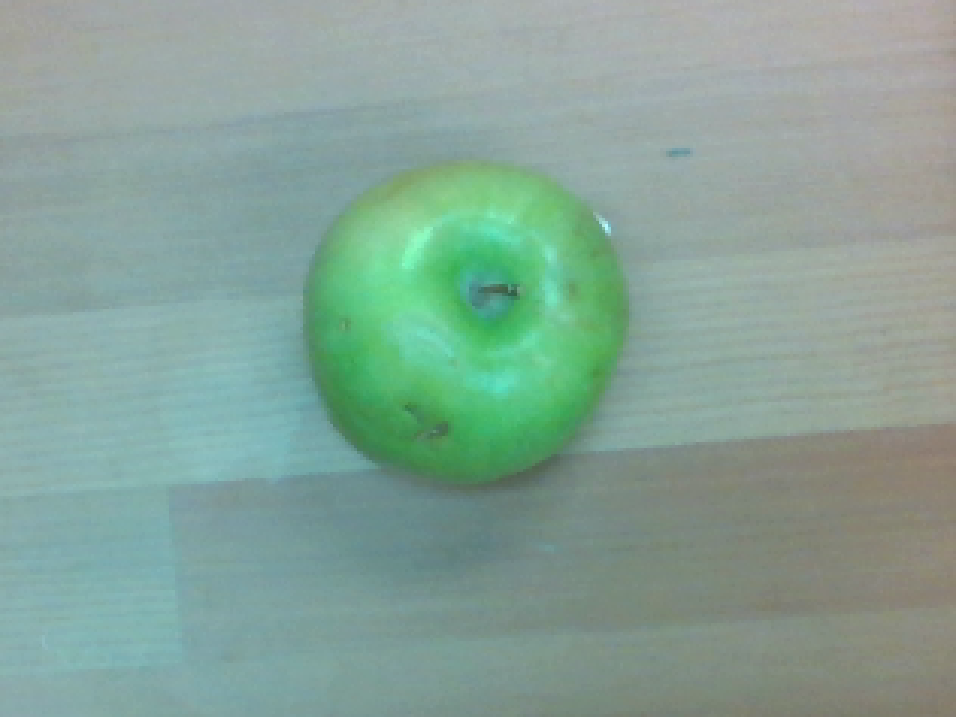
**Question:** Planning a pinch grasp on the apple seen at (467,319): how wide is it, in mm?
**Answer:** 68

